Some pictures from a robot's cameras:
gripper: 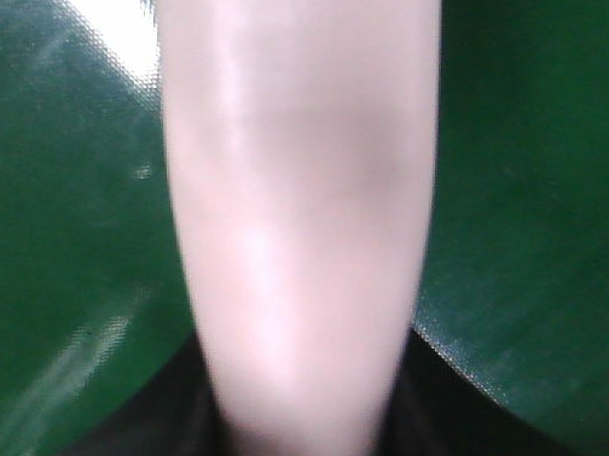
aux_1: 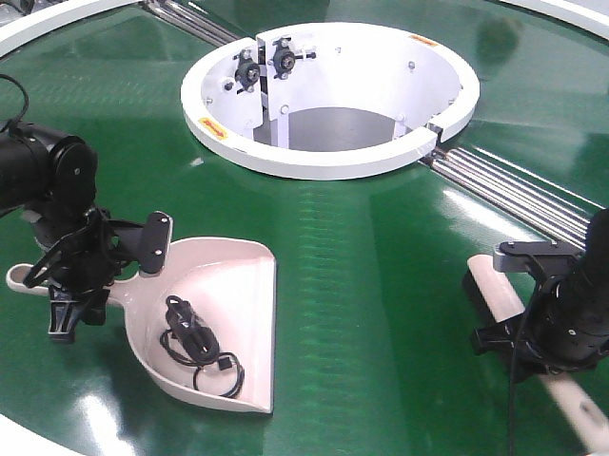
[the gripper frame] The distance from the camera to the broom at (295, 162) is seven centimetres.
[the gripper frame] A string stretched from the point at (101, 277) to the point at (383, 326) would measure ten centimetres.
